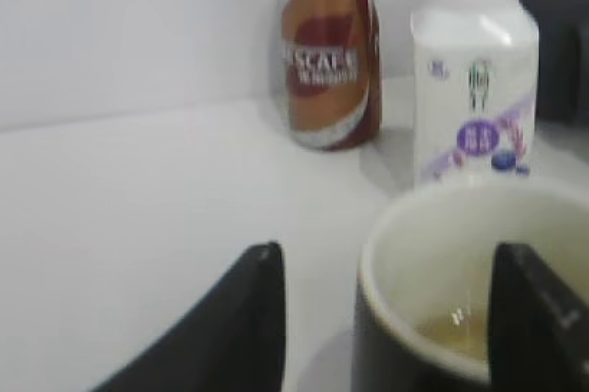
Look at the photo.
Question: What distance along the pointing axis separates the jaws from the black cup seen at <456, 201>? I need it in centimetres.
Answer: approx. 9.1 cm

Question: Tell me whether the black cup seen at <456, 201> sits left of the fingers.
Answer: no

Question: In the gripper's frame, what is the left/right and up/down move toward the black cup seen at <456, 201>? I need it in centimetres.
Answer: 2.3 cm to the right; 2.8 cm down

